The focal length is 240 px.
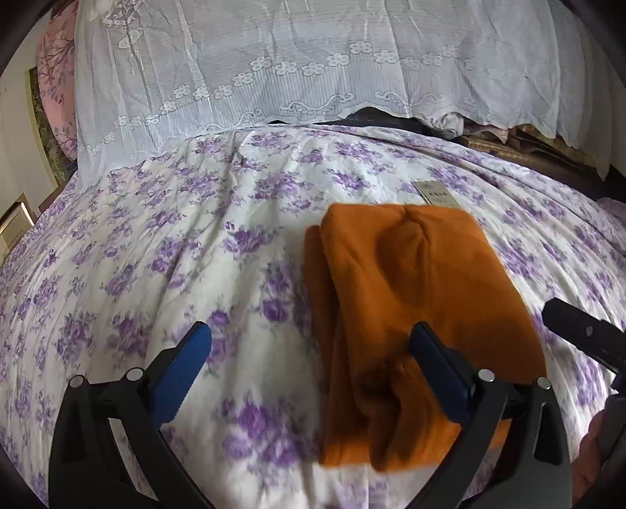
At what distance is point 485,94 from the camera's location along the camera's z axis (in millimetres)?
363

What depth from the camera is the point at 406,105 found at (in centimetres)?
47.0

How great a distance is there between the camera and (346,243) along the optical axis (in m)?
0.16

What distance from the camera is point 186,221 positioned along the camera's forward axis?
26.2 centimetres

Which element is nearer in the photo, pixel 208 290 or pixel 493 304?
pixel 493 304

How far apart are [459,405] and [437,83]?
0.63 metres

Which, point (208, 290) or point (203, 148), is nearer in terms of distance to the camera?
point (208, 290)

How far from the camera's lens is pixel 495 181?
1.003ft

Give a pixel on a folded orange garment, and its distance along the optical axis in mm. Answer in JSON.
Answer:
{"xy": [406, 297], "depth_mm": 135}

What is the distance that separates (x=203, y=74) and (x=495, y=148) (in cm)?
77.2

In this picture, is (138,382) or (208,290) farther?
(208,290)

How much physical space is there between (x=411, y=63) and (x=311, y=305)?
1.920 ft

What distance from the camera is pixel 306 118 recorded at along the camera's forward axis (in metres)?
0.53

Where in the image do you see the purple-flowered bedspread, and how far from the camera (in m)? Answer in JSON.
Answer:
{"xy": [176, 250], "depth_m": 0.224}

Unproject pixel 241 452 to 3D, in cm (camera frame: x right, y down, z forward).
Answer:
(-3.7, 10.5, 9.4)

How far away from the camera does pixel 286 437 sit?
103 millimetres

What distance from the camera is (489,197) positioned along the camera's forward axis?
0.965 feet

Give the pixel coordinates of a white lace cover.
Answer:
(274, 67)

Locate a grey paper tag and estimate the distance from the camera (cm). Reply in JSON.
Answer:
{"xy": [436, 194], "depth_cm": 29.9}

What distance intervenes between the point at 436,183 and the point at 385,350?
307mm

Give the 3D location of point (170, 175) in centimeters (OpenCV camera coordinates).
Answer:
(-27.1, -15.8, 39.2)
